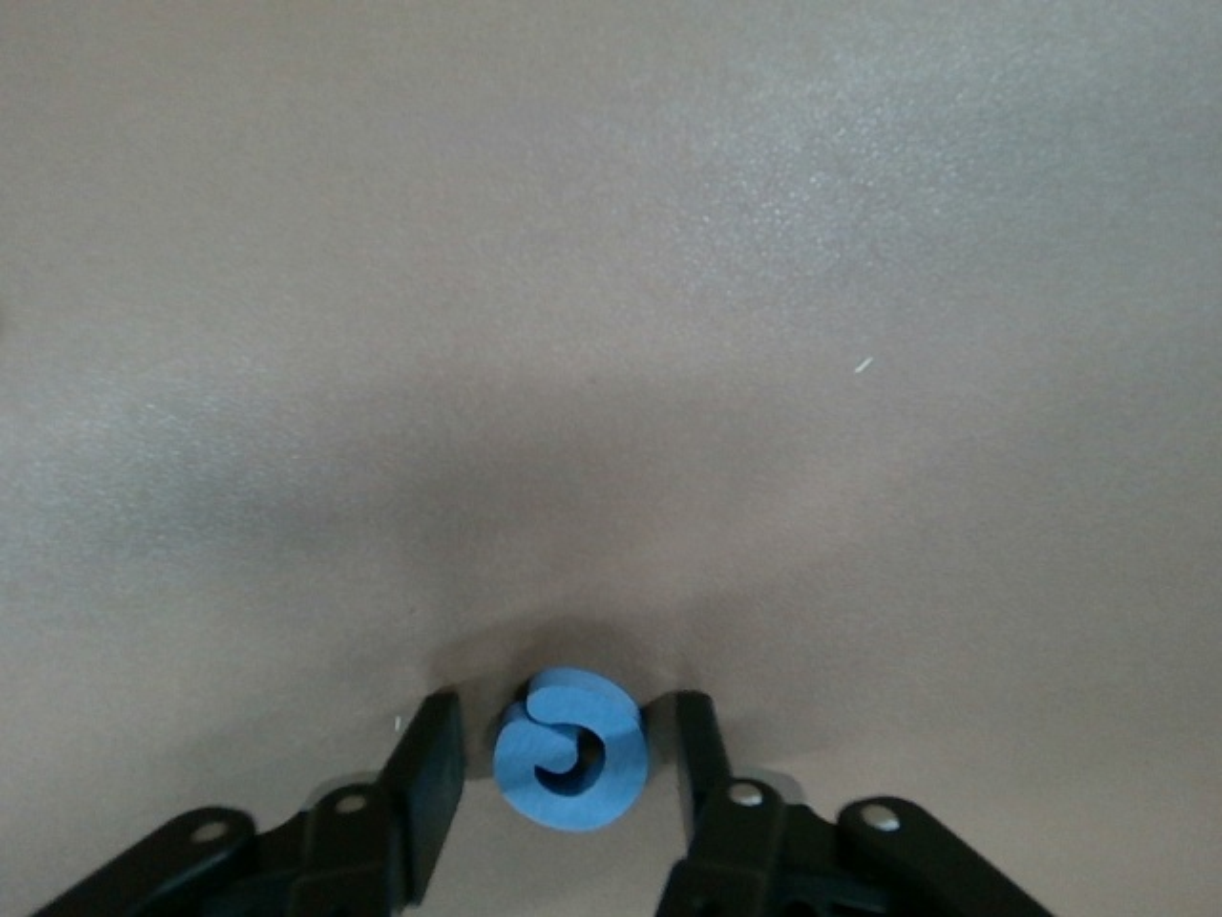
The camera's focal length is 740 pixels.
Before I do anything, I need to know how wide the blue letter at column 569, row 749 is. The breadth of the blue letter at column 569, row 749 is about 0.031 m.
What distance separates the blue letter at column 569, row 749 from the camera? In this image, the depth of the blue letter at column 569, row 749 is roughly 0.146 m.
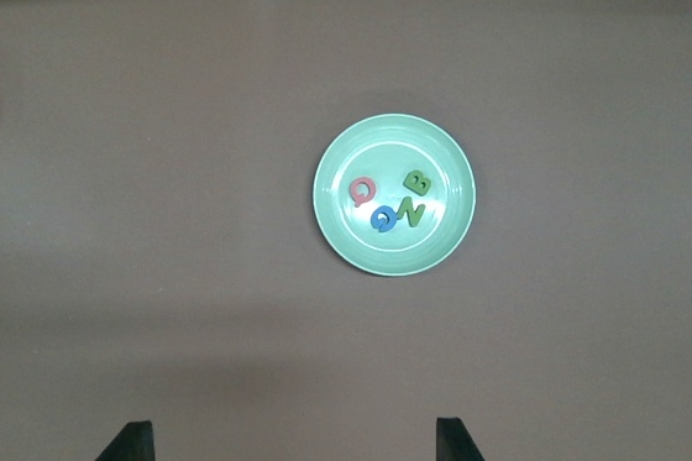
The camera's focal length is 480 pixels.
Before I do anything, I need to know how wide the green plate at column 336, row 219 is. The breadth of the green plate at column 336, row 219 is about 0.199 m.
What distance separates the green plate at column 336, row 219 from the camera? In this image, the depth of the green plate at column 336, row 219 is roughly 0.590 m.
